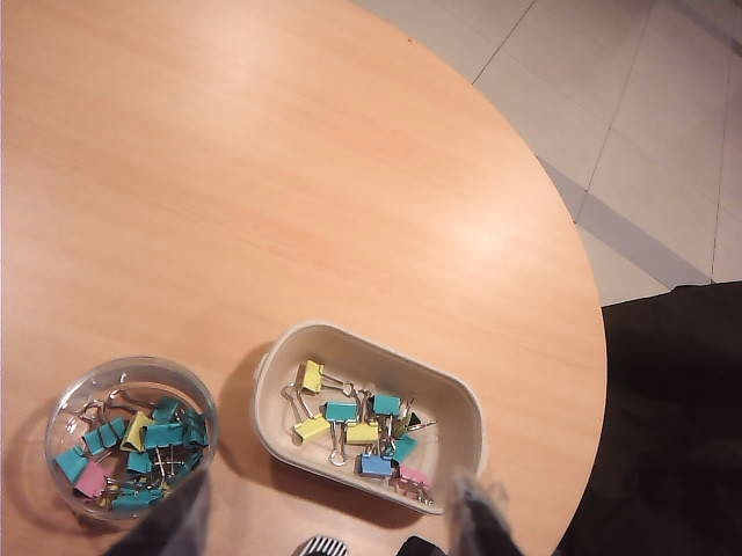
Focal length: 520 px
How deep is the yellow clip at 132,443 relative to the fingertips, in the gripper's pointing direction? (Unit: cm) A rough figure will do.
19 centimetres
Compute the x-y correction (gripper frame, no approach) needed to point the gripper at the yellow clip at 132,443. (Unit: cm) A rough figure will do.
left 16 centimetres, then down 19 centimetres
